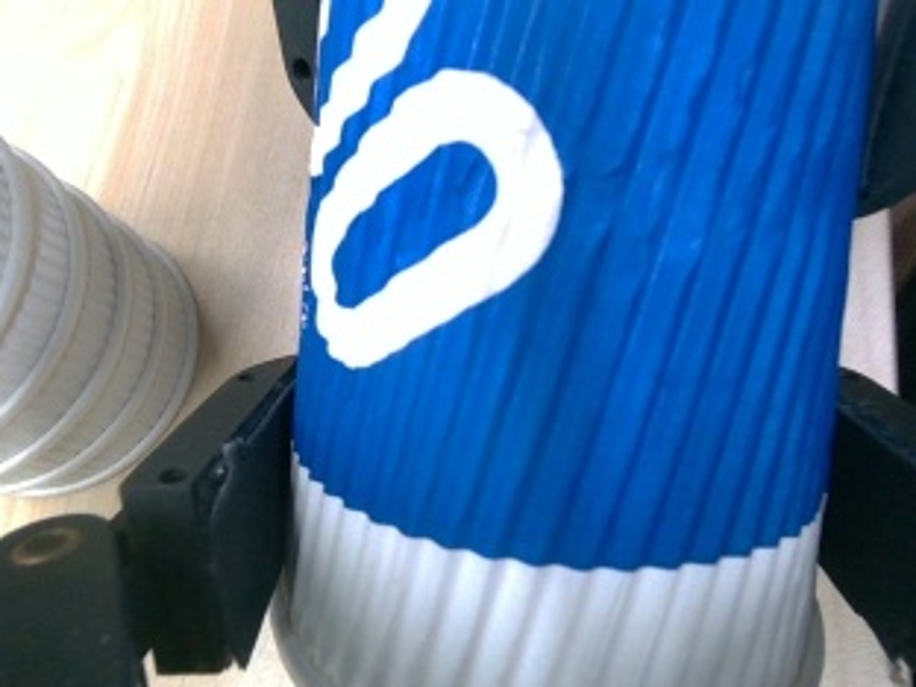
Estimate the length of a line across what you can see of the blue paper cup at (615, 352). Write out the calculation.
Actual span ≈ 5.2 cm
Opposite edges: (303, 329), (833, 369)
Span in pixels = √((833 − 303)² + (369 − 329)²) = 532 px
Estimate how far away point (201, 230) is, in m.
0.188
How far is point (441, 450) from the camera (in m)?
0.055
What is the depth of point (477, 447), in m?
0.053
